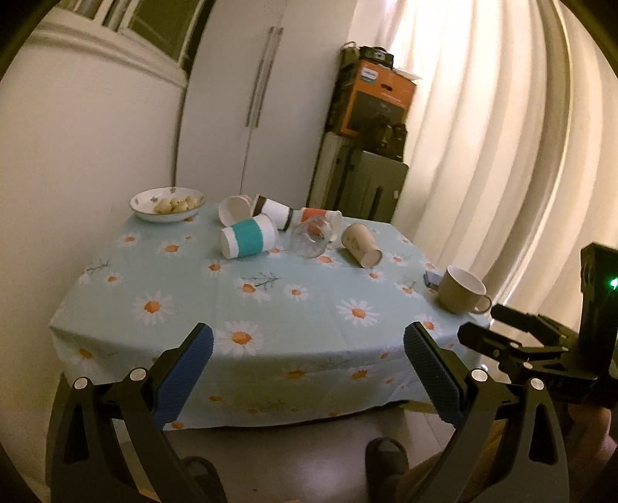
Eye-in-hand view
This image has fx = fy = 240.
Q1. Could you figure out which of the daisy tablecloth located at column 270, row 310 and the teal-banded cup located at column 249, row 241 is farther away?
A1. The teal-banded cup, by depth.

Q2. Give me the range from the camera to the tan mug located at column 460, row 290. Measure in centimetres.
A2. It's 38.1 centimetres away.

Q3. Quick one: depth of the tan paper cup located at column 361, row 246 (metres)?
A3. The tan paper cup located at column 361, row 246 sits about 0.480 metres away.

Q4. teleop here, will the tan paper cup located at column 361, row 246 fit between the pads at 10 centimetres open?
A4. Yes.

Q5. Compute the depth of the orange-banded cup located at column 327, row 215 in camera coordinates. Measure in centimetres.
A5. It's about 53.0 centimetres away.

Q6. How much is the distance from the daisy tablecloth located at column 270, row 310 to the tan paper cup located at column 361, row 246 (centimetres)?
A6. About 24.3 centimetres apart.

